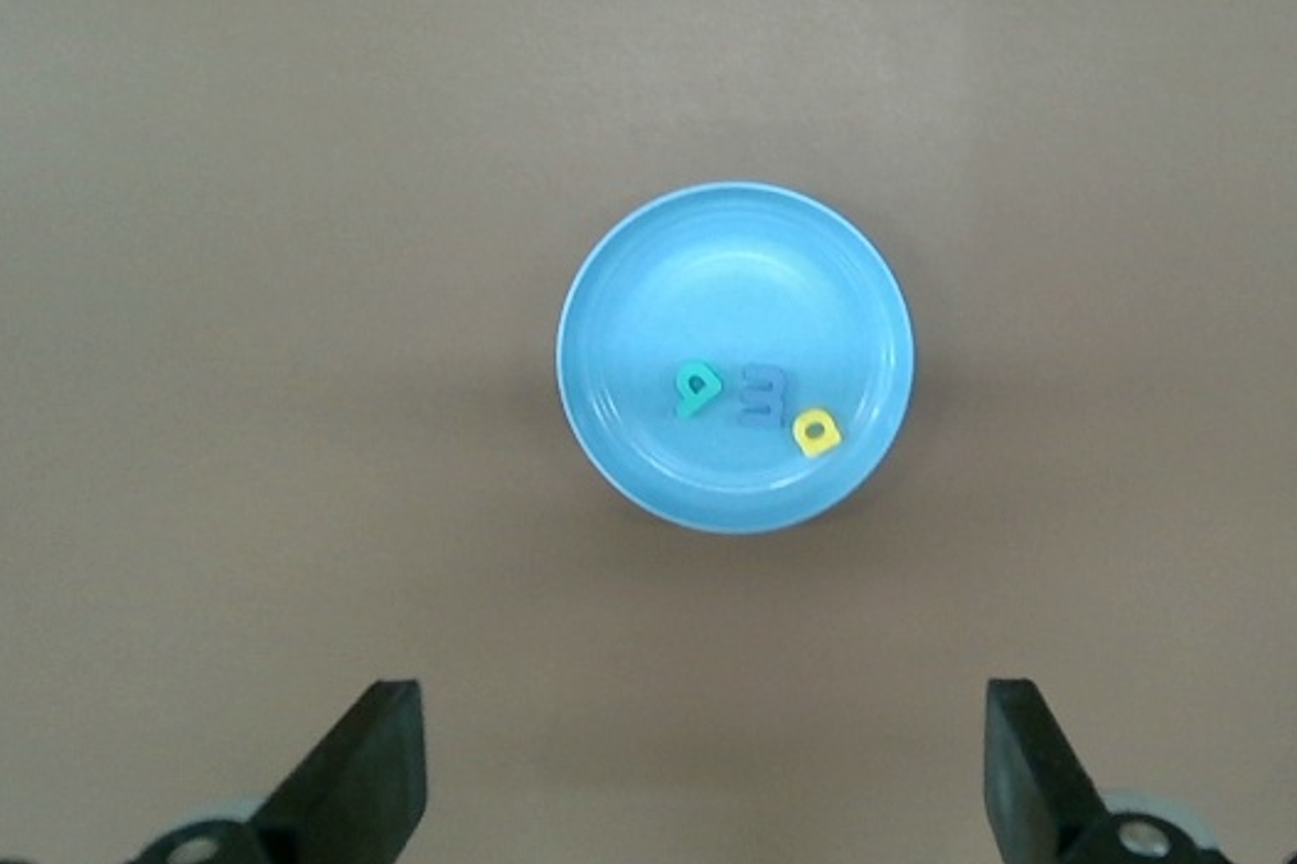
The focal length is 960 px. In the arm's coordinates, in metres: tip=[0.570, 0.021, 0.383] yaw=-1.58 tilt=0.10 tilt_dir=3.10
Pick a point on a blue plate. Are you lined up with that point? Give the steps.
Blue plate: pixel (737, 336)
Spot straight below the gripper: (751, 324)
Error right in the picture ≈ -0.008 m
Error up in the picture ≈ -0.006 m
Picture right, in the arm's axes = (cos(yaw), sin(yaw)) = (cos(-1.58), sin(-1.58)) = (-0.009, -1.000)
Picture up, in the arm's axes = (-sin(yaw), cos(yaw)) = (1.000, -0.009)
Move = error right × picture right + error up × picture up = -0.008 × (-0.009, -1.000) + (-0.006) × (1.000, -0.009) = (-0.006, 0.008) m
Goal = tip + move = (0.570, 0.021) + (-0.006, 0.008) = (0.564, 0.029) m
Distance to move = √((-0.006)² + 0.008²) = 0.010 m
Lined up (within 0.02 m)? 0.010 < 0.02, so yes
